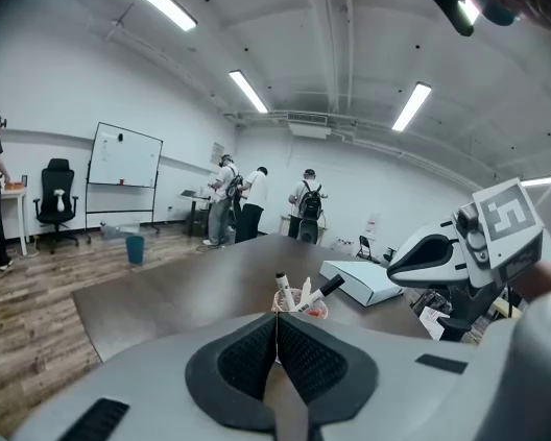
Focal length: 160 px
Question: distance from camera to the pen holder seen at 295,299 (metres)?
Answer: 0.257 m

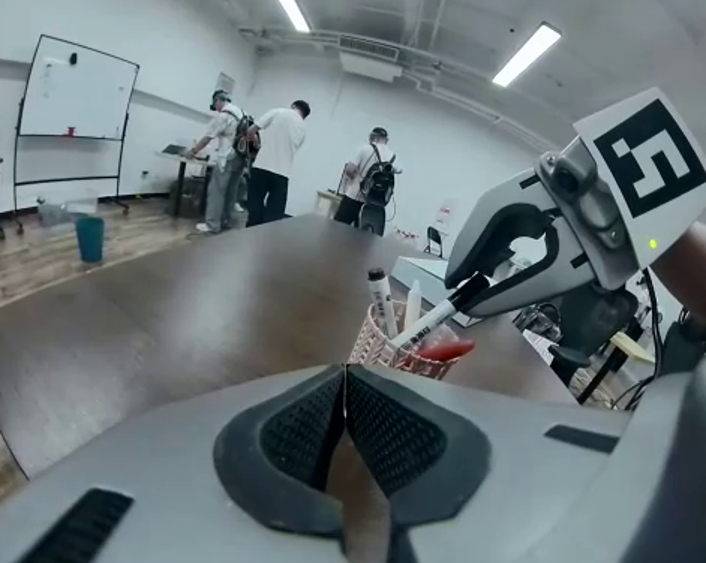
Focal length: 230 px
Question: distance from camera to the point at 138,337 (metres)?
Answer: 0.175 m

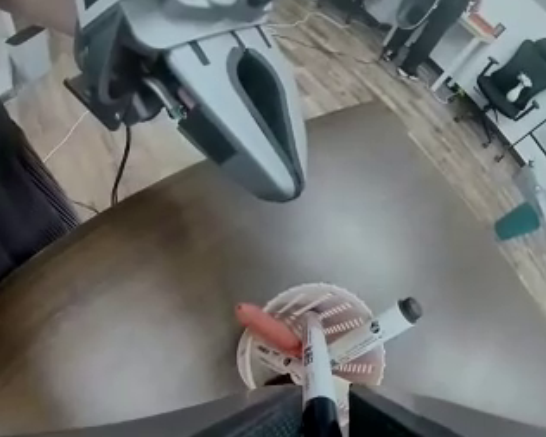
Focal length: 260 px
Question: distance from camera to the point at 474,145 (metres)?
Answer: 2.014 m

